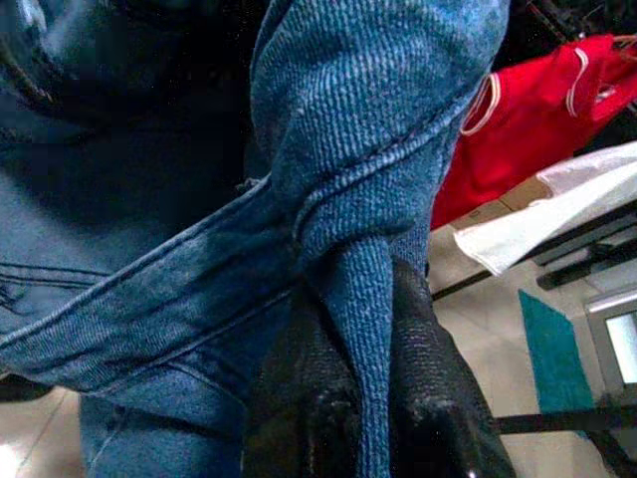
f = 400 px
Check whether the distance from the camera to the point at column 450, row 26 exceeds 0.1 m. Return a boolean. False
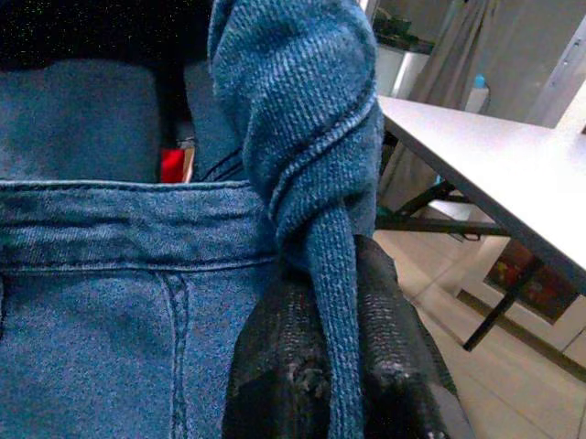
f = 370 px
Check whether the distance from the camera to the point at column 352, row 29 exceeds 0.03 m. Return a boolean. True
